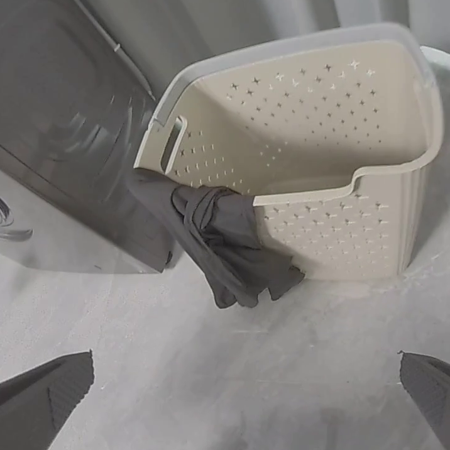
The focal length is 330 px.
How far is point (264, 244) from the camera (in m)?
0.498
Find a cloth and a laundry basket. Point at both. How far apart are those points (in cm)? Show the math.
Cloth: pixel (211, 222), depth ≈ 40.1 cm
Laundry basket: pixel (324, 124), depth ≈ 59.0 cm
Offset in the image plane ≈ 25.2 cm
Depth offset = 59.0 − 40.1 = 18.9 cm
Total distance = √(offset in the image plane² + depth offset²) = √(25.2² + 18.9²) = 31.5 cm
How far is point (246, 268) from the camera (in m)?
0.472
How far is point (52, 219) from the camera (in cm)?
55.7
